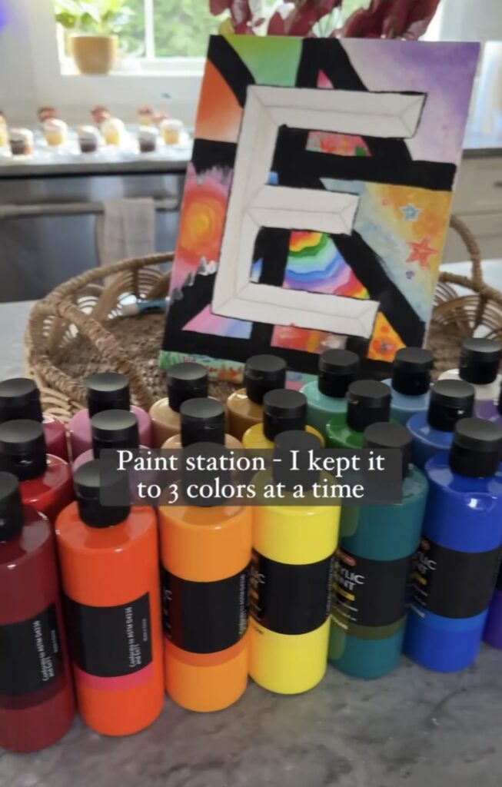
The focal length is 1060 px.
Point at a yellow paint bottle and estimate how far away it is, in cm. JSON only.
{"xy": [292, 584], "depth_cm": 67.2}
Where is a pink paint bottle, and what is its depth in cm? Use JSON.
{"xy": [101, 400], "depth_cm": 71.4}
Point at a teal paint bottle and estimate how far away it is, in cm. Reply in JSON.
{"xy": [375, 569], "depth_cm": 68.1}
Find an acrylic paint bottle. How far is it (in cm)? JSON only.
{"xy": [112, 604], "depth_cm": 63.7}
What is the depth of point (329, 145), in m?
0.967
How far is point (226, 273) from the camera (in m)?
1.020
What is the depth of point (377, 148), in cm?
95.7
